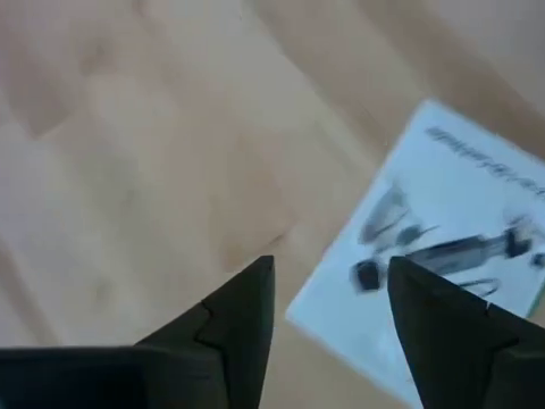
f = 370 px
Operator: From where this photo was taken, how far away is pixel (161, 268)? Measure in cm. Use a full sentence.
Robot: The distance from the camera to pixel (161, 268) is 19.2 cm.
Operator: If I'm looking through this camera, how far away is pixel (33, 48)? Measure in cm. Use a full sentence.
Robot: The z-distance from the camera to pixel (33, 48) is 23.2 cm.
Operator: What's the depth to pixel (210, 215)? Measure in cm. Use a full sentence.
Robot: The depth of pixel (210, 215) is 19.3 cm.
